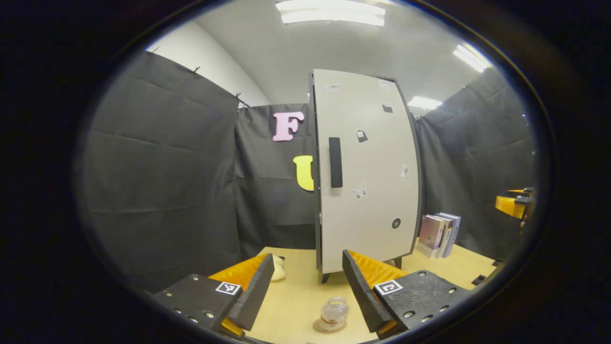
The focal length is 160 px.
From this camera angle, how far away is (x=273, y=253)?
19.3cm

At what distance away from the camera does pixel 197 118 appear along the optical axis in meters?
0.199

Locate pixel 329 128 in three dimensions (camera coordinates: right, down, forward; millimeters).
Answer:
(19, -42, 115)

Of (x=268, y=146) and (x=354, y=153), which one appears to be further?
(x=268, y=146)

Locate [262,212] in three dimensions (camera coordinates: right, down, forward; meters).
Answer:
(-0.077, 0.078, 0.261)

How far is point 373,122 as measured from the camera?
0.117m

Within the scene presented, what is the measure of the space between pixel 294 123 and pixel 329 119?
0.216 m

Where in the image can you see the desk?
[296,296]

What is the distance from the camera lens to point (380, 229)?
11.0 cm

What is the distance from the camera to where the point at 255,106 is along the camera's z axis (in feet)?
1.068

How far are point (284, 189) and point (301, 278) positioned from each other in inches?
6.88

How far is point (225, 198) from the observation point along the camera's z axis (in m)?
0.240

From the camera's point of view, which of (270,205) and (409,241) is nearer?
(409,241)

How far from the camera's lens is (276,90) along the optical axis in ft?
2.388

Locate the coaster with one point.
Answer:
[321, 327]

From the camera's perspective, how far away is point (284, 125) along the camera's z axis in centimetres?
31.2

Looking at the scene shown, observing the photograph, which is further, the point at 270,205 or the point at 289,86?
the point at 289,86

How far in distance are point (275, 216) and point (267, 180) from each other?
0.247ft

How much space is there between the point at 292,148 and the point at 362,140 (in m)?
0.201

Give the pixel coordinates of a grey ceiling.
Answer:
(343,52)
